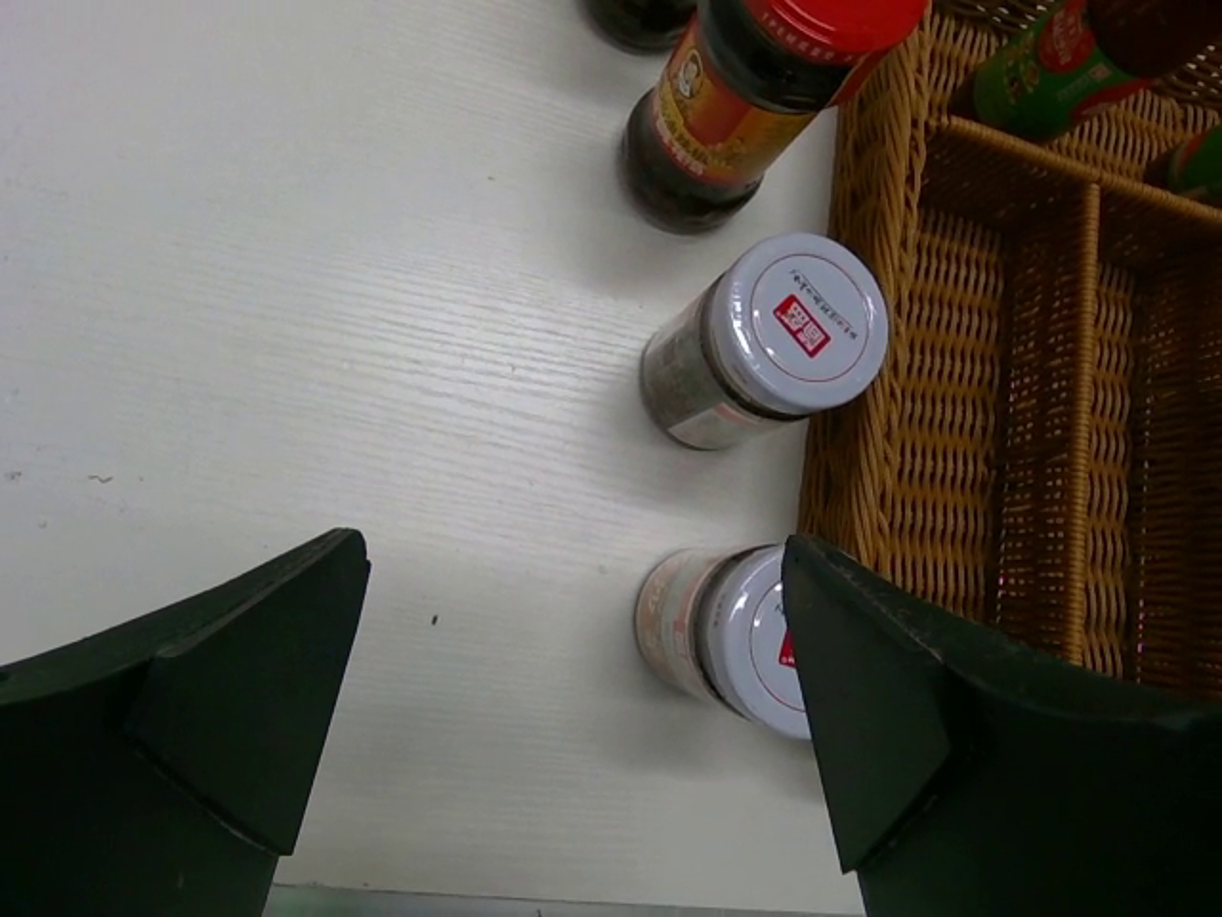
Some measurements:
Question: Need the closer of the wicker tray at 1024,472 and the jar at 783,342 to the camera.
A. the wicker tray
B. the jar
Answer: B.

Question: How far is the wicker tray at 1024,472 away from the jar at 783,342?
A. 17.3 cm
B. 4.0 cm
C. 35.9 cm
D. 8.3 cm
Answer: A.

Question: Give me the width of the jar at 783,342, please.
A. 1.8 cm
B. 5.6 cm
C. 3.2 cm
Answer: B.

